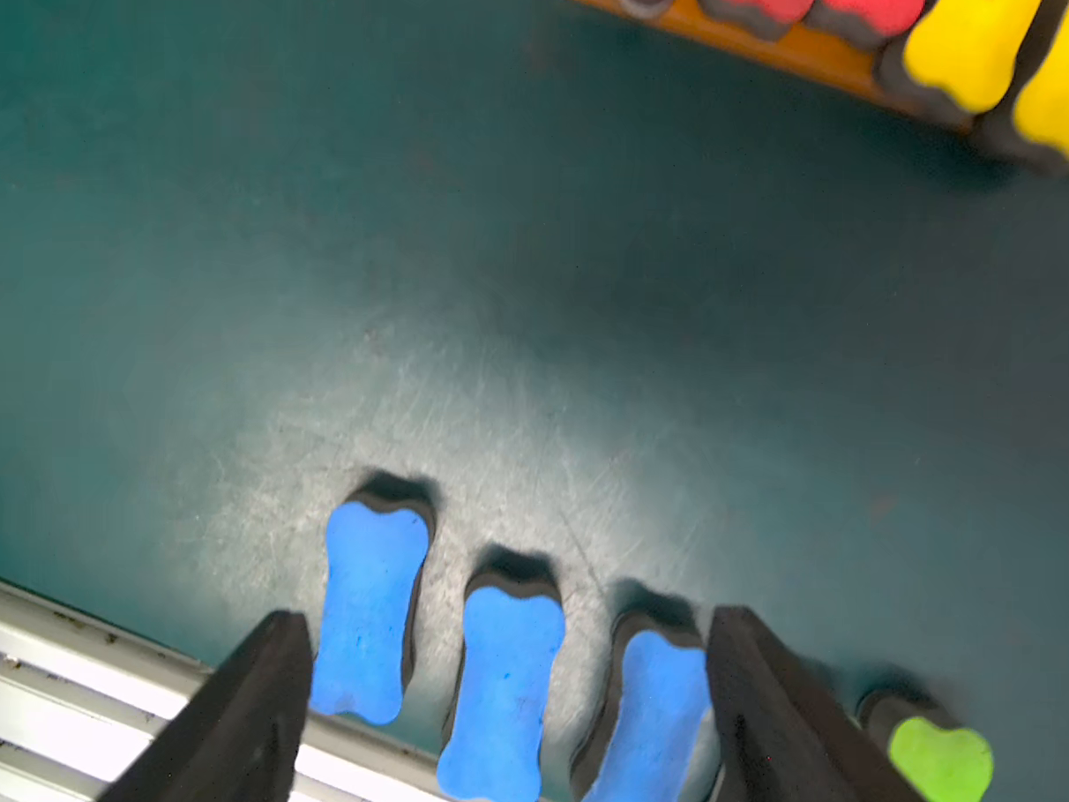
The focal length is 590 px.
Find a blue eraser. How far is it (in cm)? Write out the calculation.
Position in the image: (378, 542)
Edge pixels: (325, 604), (411, 619)
Span in pixels = sqrt((411 - 325)^2 + (619 - 604)^2) = 87 px
Actual span: about 3.2 cm
Depth = focal length * actual span / span in pixels = 590 * 3.2 / 87 = 21.7 cm
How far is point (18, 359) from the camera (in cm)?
24.3
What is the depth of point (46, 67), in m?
0.245
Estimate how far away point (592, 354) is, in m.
0.238
